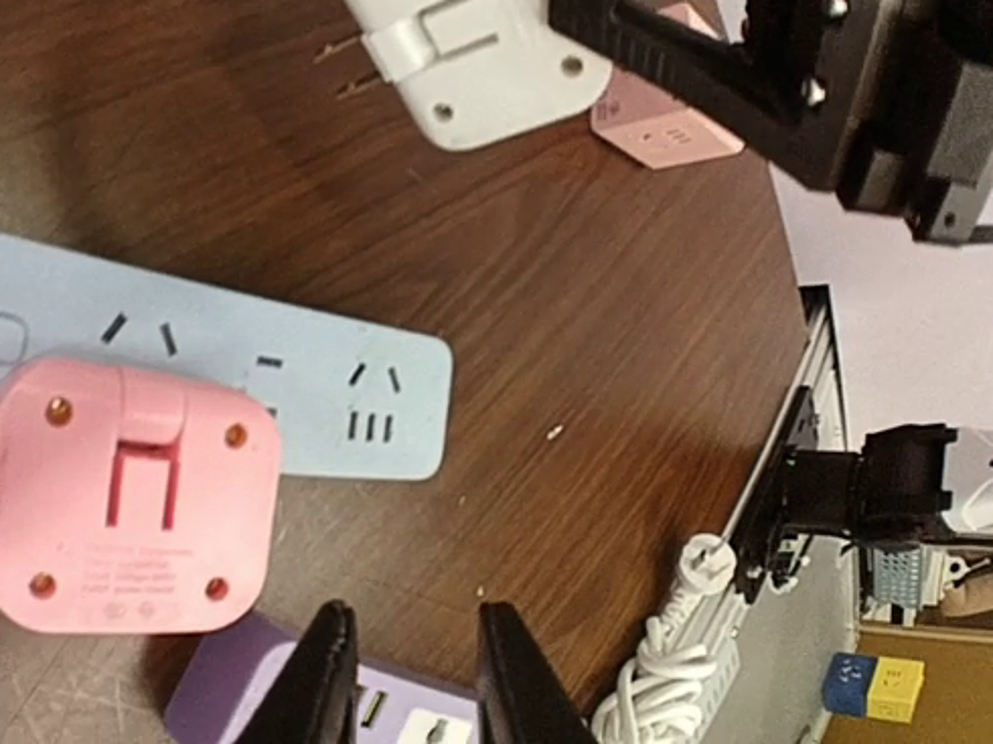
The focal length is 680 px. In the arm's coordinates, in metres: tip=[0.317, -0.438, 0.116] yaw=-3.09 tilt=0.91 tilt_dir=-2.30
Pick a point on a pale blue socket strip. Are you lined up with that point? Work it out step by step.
Pale blue socket strip: pixel (355, 382)
Where the gripper would land if lowered straight down: (227, 551)
Error right in the image ≈ 0.046 m
Error up in the image ≈ 0.040 m
Image right, in the arm's axes = (cos(yaw), sin(yaw)) = (cos(-3.09), sin(-3.09)) = (-0.999, -0.052)
Image up, in the arm's axes = (-sin(yaw), cos(yaw)) = (0.052, -0.999)
Move = error right × image right + error up × image up = 0.046 × (-0.999, -0.052) + 0.040 × (0.052, -0.999) = (-0.044, -0.042) m
Goal = tip + move = (0.317, -0.438) + (-0.044, -0.042) = (0.273, -0.480) m
Length of the move = √((-0.044)² + (-0.042)²) = 0.061 m
Lined up (within 0.02 m)? 0.061 ≥ 0.02, so no
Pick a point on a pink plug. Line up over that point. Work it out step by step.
Pink plug: pixel (132, 493)
Where the gripper would land if lowered straight down: (227, 551)
Error right in the image ≈ -0.022 m
Error up in the image ≈ 0.014 m
Image right, in the arm's axes = (cos(yaw), sin(yaw)) = (cos(-3.09), sin(-3.09)) = (-0.999, -0.052)
Image up, in the arm's axes = (-sin(yaw), cos(yaw)) = (0.052, -0.999)
Move = error right × image right + error up × image up = -0.022 × (-0.999, -0.052) + 0.014 × (0.052, -0.999) = (0.023, -0.013) m
Goal = tip + move = (0.317, -0.438) + (0.023, -0.013) = (0.340, -0.451) m
Length of the move = √(0.023² + (-0.013)²) = 0.026 m
Lined up before moving (within 0.02 m)? 0.026 ≥ 0.02, so no
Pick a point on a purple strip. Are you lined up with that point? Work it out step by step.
Purple strip: pixel (234, 694)
Where the gripper would land if lowered straight down: (227, 551)
Error right in the image ≈ 0.010 m
Error up in the image ≈ -0.046 m
Image right, in the arm's axes = (cos(yaw), sin(yaw)) = (cos(-3.09), sin(-3.09)) = (-0.999, -0.052)
Image up, in the arm's axes = (-sin(yaw), cos(yaw)) = (0.052, -0.999)
Move = error right × image right + error up × image up = 0.010 × (-0.999, -0.052) + (-0.046) × (0.052, -0.999) = (-0.012, 0.045) m
Goal = tip + move = (0.317, -0.438) + (-0.012, 0.045) = (0.305, -0.393) m
Length of the move = √((-0.012)² + 0.045²) = 0.047 m
Lined up (within 0.02 m)? 0.047 ≥ 0.02, so no
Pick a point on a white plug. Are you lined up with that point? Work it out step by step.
White plug: pixel (454, 13)
Where the gripper would land if lowered straight down: (227, 551)
Error right in the image ≈ 0.030 m
Error up in the image ≈ 0.122 m
Image right, in the arm's axes = (cos(yaw), sin(yaw)) = (cos(-3.09), sin(-3.09)) = (-0.999, -0.052)
Image up, in the arm's axes = (-sin(yaw), cos(yaw)) = (0.052, -0.999)
Move = error right × image right + error up × image up = 0.030 × (-0.999, -0.052) + 0.122 × (0.052, -0.999) = (-0.024, -0.123) m
Goal = tip + move = (0.317, -0.438) + (-0.024, -0.123) = (0.293, -0.561) m
Length of the move = √((-0.024)² + (-0.123)²) = 0.125 m
Lined up (within 0.02 m)? 0.125 ≥ 0.02, so no
